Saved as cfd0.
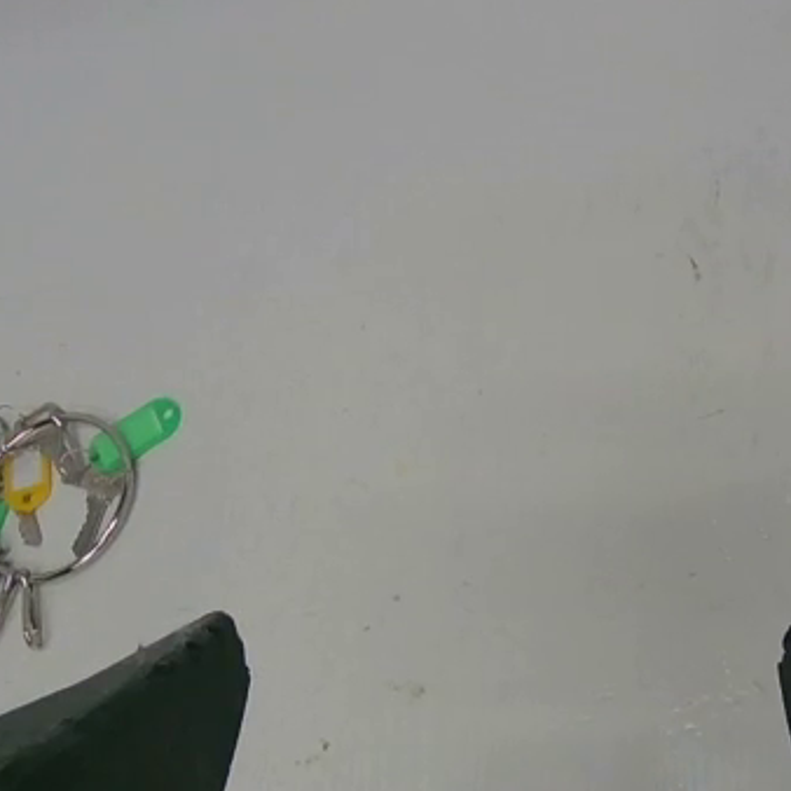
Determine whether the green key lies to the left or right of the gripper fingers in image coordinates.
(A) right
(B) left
(B) left
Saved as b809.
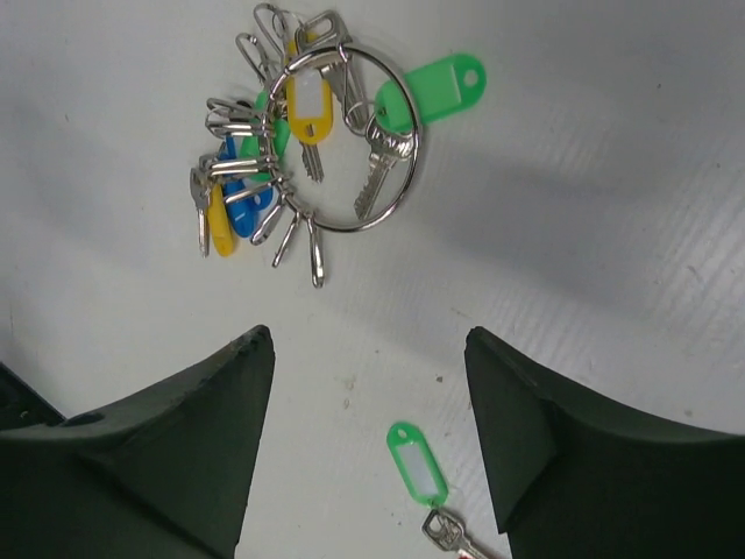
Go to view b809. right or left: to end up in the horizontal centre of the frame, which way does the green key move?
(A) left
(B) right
(B) right
